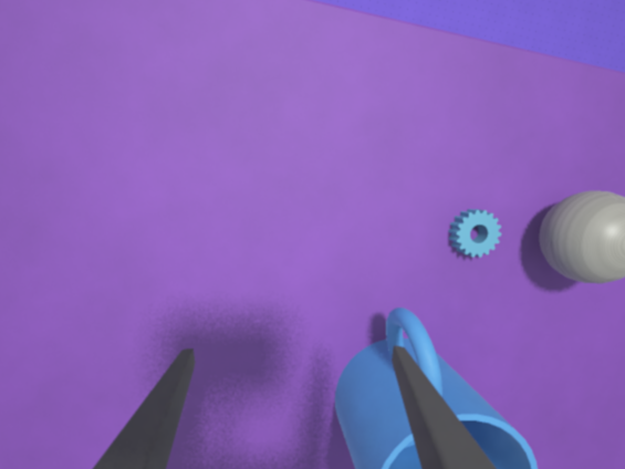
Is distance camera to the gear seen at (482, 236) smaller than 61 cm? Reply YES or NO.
YES
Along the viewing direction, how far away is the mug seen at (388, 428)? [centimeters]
19.9 cm, roughly.
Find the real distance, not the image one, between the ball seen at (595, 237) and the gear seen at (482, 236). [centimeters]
6.1 cm or so.
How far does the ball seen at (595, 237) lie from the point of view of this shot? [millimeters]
Approximately 231 mm.
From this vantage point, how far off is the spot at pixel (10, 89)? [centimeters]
Roughly 22.7 cm from the viewpoint.
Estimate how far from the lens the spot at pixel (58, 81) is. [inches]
The spot at pixel (58, 81) sits about 9.1 in away.
